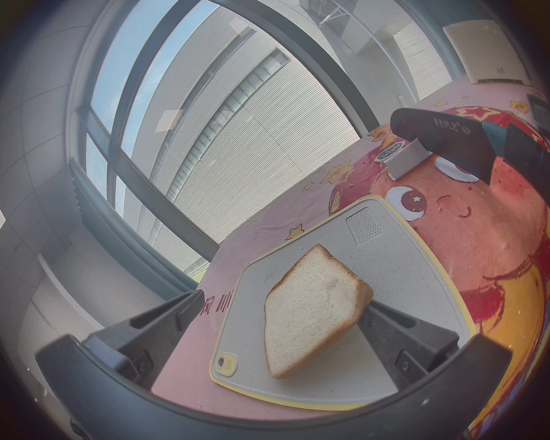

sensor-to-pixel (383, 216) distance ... 5.3 in
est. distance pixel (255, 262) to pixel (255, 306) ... 4.0 in
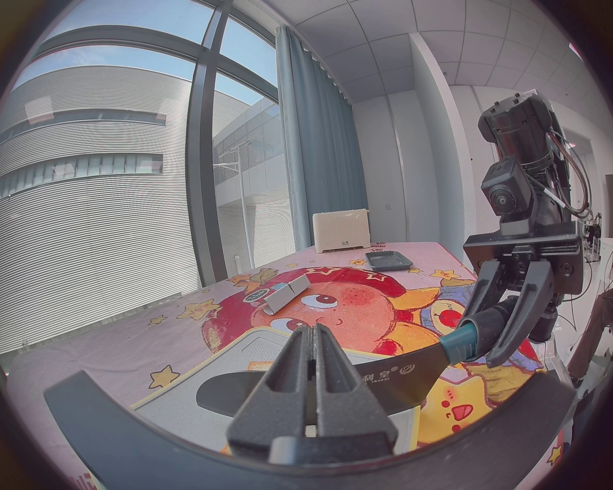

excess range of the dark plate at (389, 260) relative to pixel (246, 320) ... 8.1 in
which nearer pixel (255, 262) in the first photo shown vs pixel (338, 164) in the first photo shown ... pixel (255, 262) in the first photo shown
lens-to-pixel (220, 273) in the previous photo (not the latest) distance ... 14.2 in
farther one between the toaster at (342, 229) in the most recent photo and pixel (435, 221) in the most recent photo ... pixel (435, 221) in the most recent photo
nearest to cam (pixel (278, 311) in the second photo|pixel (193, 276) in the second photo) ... pixel (278, 311) in the second photo
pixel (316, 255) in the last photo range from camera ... 25.3 in
